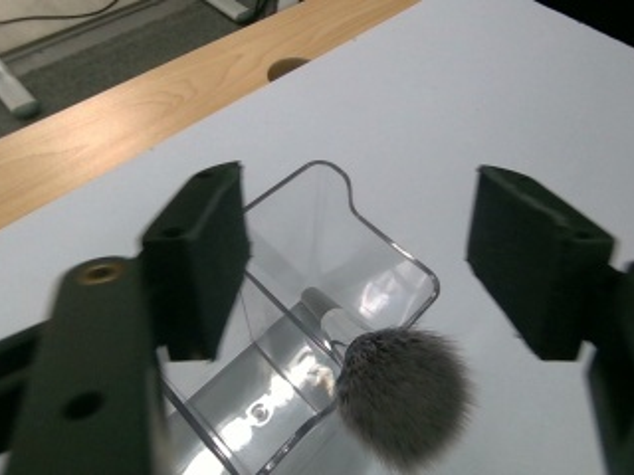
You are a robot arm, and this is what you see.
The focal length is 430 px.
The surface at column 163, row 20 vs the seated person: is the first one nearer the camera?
I can't answer that: there isn't a seated person in the photo.
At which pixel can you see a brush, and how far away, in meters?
column 403, row 394, 0.079 m
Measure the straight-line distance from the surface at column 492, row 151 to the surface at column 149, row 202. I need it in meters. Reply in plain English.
roughly 0.231 m
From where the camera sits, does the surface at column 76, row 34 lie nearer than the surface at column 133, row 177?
No.
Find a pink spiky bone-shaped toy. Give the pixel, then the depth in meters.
I don't see a pink spiky bone-shaped toy.
